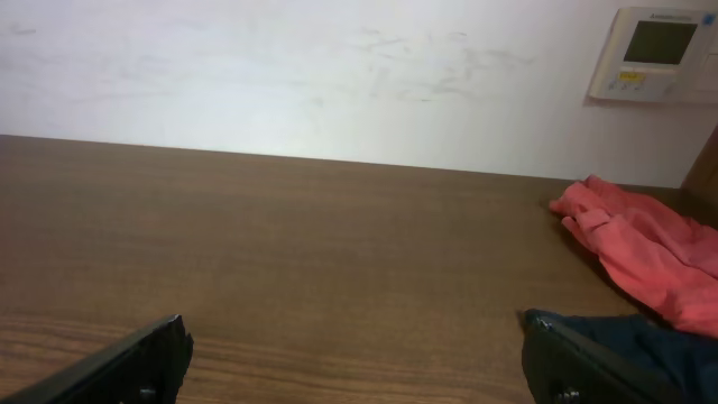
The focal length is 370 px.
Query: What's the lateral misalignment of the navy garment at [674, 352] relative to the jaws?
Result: Looks like 0.254 m right.
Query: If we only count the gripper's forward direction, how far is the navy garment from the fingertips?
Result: About 0.142 m.
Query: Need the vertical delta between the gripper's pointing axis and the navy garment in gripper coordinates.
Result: Roughly 0.159 m down.
